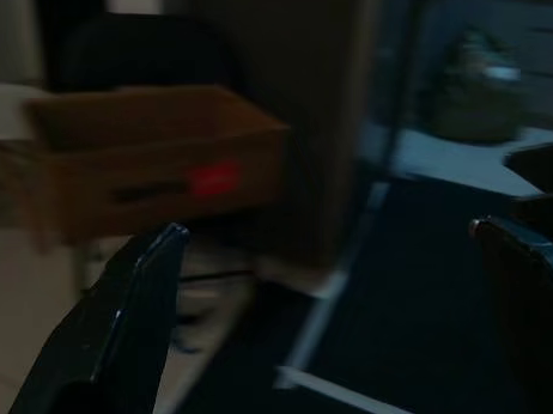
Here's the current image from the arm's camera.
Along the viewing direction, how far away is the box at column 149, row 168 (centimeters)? 86
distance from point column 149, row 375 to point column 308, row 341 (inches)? 44
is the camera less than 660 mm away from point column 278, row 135 no
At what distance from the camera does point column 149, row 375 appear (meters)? 0.09
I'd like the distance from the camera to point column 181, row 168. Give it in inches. 34
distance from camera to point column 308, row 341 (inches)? 46
